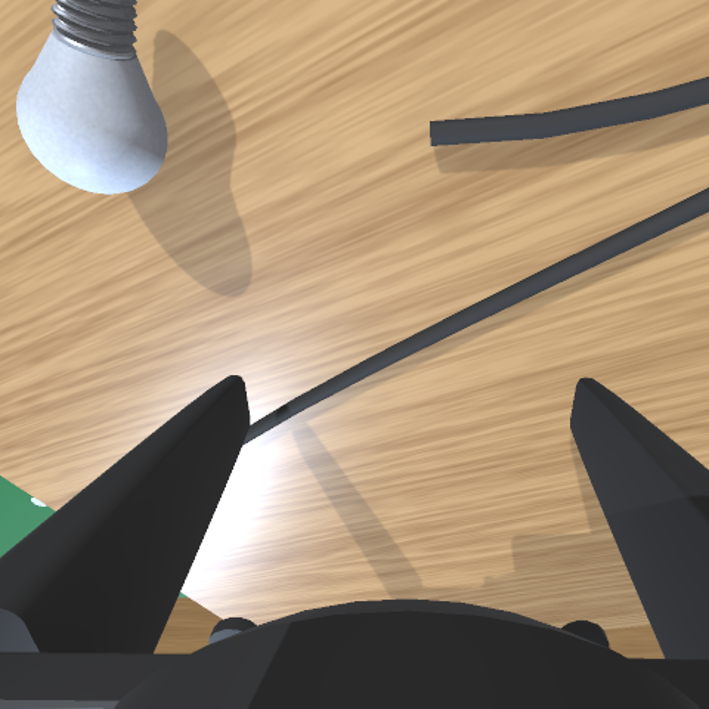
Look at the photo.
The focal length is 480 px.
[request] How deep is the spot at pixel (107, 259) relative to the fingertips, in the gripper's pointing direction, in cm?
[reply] 0.8 centimeters
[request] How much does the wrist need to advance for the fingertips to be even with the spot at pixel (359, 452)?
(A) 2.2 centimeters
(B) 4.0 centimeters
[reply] (A) 2.2 centimeters
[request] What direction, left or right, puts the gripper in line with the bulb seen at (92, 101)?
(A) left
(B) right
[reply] (A) left
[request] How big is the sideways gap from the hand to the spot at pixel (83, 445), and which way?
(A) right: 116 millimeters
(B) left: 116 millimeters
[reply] (B) left: 116 millimeters
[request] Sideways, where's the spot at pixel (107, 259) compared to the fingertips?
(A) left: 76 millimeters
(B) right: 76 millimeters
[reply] (A) left: 76 millimeters
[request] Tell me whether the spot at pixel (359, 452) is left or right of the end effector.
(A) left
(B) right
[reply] (A) left
